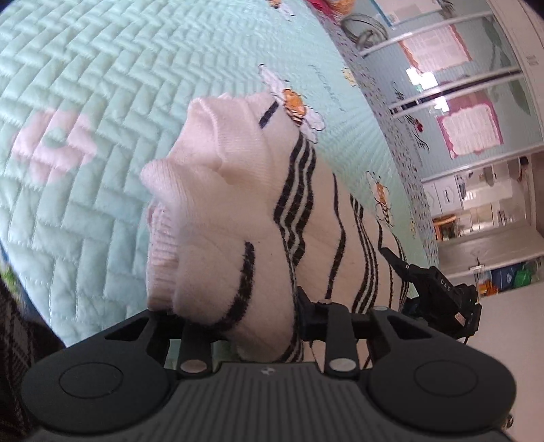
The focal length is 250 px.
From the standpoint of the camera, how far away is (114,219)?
13.5 centimetres

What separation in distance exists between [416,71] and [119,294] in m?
2.577

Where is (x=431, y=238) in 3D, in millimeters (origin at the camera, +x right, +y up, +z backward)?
(946, -40, -1242)

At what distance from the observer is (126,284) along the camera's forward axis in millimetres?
132

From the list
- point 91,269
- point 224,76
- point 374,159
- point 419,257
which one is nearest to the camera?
point 91,269

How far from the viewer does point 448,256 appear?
2539mm

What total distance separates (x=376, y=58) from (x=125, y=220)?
256.1cm

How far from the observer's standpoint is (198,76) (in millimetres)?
213

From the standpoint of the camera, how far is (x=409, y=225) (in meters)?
0.796

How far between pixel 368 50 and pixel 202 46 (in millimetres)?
2392

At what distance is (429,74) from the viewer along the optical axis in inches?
63.02

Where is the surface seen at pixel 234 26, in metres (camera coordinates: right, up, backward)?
(-0.048, 0.304, -0.283)

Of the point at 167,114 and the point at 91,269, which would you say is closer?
the point at 91,269

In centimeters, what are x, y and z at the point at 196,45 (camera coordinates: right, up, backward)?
(-7.9, 20.7, -21.9)

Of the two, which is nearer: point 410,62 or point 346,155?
point 346,155

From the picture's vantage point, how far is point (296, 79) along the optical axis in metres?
0.386

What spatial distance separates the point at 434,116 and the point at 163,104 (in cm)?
245.8

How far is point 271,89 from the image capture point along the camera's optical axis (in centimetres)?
31.1

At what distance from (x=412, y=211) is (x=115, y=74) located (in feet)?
3.556

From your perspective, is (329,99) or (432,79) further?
(432,79)

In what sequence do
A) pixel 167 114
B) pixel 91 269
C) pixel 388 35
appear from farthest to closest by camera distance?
pixel 388 35, pixel 167 114, pixel 91 269

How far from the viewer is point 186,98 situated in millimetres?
196

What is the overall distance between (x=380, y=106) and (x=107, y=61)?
4.114 ft
